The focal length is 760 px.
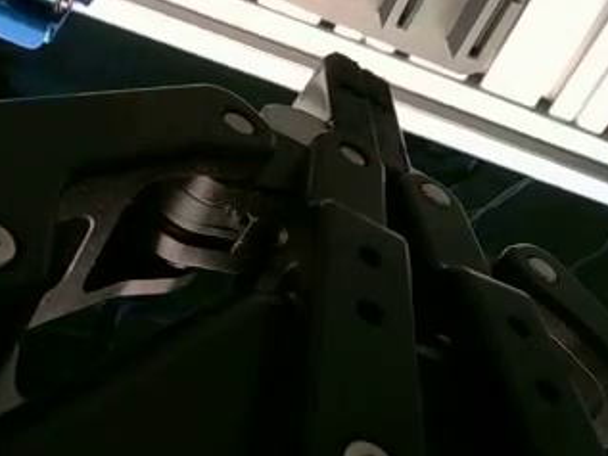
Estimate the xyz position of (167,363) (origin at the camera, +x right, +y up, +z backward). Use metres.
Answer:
(-0.014, -0.013, -0.076)

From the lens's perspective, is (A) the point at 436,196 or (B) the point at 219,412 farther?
(A) the point at 436,196

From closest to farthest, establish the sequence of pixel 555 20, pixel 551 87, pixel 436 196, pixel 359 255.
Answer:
pixel 359 255
pixel 436 196
pixel 555 20
pixel 551 87

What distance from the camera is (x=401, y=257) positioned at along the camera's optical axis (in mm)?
99

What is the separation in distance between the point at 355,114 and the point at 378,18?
229 mm

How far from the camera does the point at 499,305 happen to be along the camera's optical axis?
97mm

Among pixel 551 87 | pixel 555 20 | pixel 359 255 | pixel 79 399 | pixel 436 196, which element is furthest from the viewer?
pixel 551 87

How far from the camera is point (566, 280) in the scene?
0.120 metres

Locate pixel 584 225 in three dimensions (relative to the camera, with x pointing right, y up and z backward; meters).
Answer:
(0.554, 0.008, -1.515)

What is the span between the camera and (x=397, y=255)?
0.099 m

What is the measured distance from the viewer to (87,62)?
4.176 ft

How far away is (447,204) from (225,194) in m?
0.036

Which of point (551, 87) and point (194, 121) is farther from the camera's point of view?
point (551, 87)

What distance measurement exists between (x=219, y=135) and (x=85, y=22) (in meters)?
1.217

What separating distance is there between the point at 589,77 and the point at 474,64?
0.235ft

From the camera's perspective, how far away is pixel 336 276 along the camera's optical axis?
8.9 cm

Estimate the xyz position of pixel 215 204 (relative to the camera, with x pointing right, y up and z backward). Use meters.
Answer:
(-0.013, 0.004, -0.113)

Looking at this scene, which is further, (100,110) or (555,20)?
(555,20)

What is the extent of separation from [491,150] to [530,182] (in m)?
1.092

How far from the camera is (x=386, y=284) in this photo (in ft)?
0.302

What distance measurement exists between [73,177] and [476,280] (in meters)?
0.053

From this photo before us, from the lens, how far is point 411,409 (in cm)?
7.6

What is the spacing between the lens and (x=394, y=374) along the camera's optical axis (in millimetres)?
79
